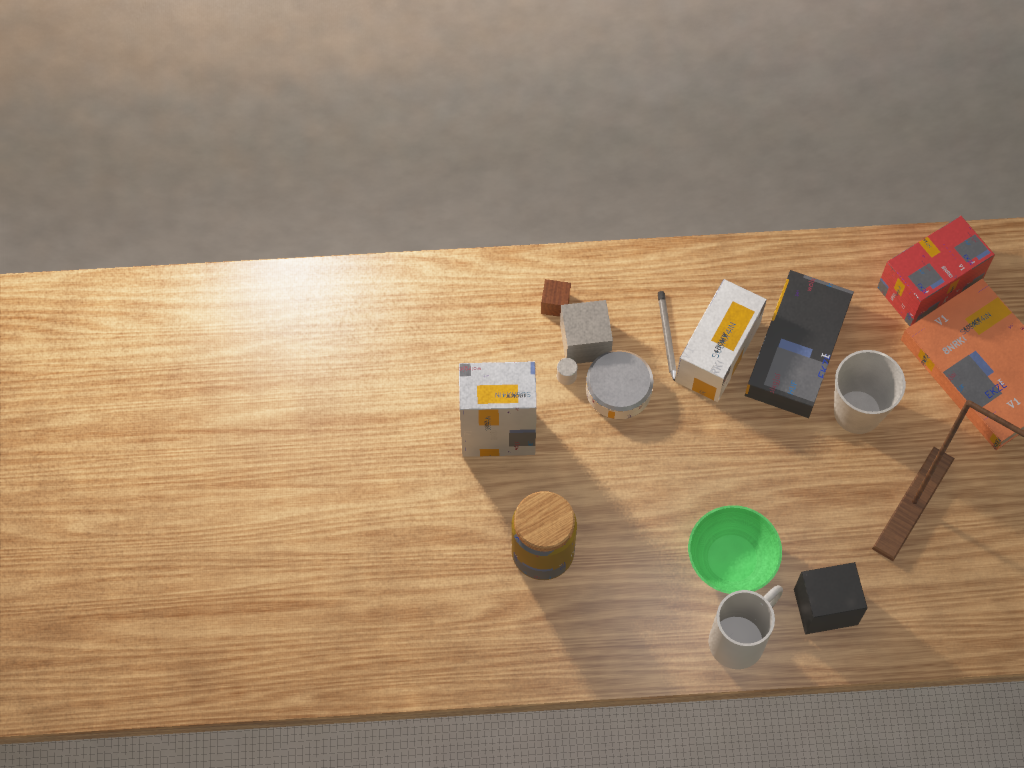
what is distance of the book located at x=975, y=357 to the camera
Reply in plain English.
It's roughly 2.46 m from the lens.

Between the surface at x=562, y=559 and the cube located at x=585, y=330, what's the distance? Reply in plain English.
The distance is about 0.31 m.

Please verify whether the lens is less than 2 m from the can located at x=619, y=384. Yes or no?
No

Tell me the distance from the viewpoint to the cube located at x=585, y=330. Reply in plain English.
Somewhere near 2.45 m.

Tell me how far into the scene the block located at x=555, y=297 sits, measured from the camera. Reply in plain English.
Roughly 2.49 m from the viewpoint.

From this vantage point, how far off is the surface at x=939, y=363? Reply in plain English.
The surface at x=939, y=363 sits about 2.46 m away.

